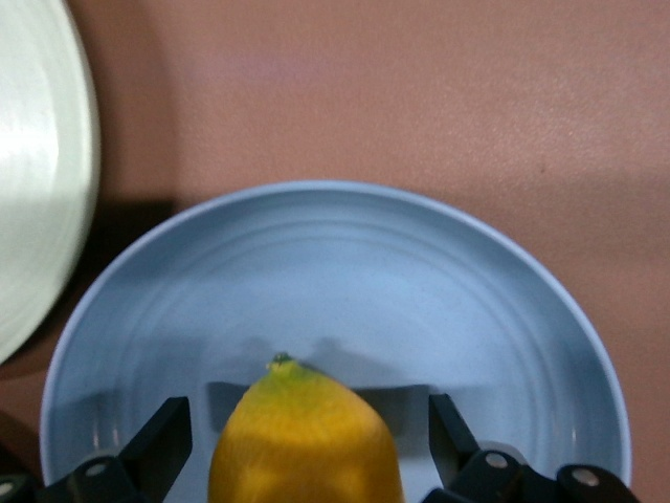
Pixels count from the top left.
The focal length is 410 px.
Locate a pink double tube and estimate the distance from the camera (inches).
No pink double tube in view.

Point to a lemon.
(306, 435)

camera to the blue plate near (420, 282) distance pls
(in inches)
5.6

